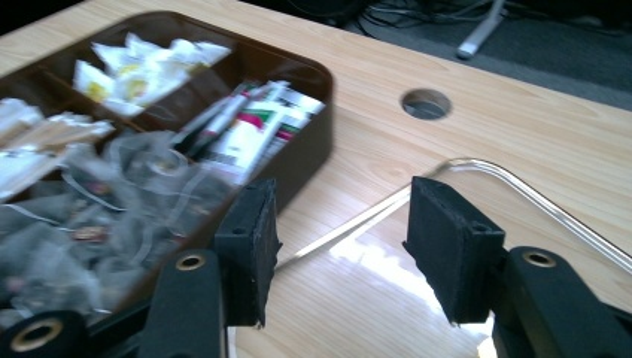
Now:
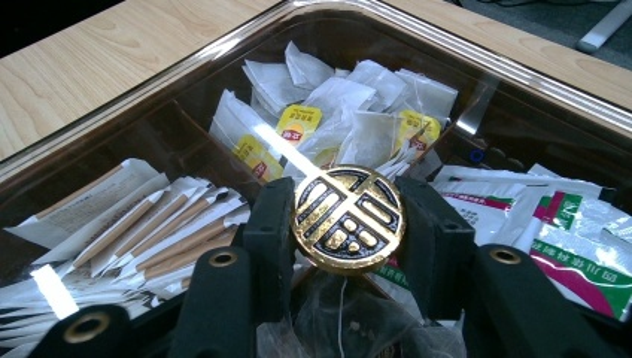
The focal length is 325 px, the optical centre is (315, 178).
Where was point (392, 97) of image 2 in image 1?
[190, 56]
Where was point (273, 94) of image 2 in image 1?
[114, 62]
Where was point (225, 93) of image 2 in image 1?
[78, 61]
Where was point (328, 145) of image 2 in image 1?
[138, 79]
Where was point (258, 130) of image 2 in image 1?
[98, 78]
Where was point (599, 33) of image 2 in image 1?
[473, 43]
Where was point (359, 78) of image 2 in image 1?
[170, 48]
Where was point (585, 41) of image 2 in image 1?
[461, 49]
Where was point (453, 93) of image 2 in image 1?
[228, 50]
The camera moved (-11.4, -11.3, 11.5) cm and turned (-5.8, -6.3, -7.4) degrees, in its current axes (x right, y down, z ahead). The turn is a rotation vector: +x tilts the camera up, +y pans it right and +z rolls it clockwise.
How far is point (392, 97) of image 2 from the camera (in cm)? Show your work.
In image 1: (190, 56)
Lens distortion: small
With the camera's turn undone = (190, 56) rotated by (5.8, 6.3, 7.4) degrees = (244, 8)
Parallax in x = 244 - 392 = -148 px
Pixels from centre = 244 - 315 = -71 px
Depth = (focal length * move right - pixels from centre * move ahead) / parallax = (325 * (-11.4) - (-71) * 11.5) / (-148) = (-3705 - (-816.5)) / (-148) = -2888.5 / (-148) = 19.5 cm
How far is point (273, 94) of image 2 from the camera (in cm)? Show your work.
In image 1: (114, 62)
Lens distortion: small
With the camera's turn undone = (114, 62) rotated by (5.8, 6.3, 7.4) degrees = (171, 9)
Parallax in x = 171 - 273 = -102 px
Pixels from centre = 171 - 315 = -144 px
Depth = (focal length * move right - pixels from centre * move ahead) / parallax = (325 * (-11.4) - (-144) * 11.5) / (-102) = (-3705 - (-1656)) / (-102) = -2049 / (-102) = 20.1 cm
